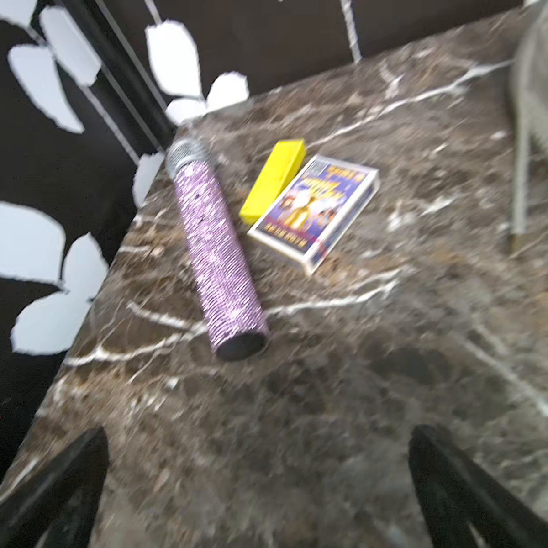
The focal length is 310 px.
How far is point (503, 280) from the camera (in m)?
0.169
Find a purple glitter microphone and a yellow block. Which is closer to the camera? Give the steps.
Purple glitter microphone: pixel (229, 299), depth ≈ 19.5 cm
Yellow block: pixel (287, 156), depth ≈ 29.0 cm
Depths: 19.5 < 29.0
Closer: purple glitter microphone
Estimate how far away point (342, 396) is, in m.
0.170
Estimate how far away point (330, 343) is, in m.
0.189
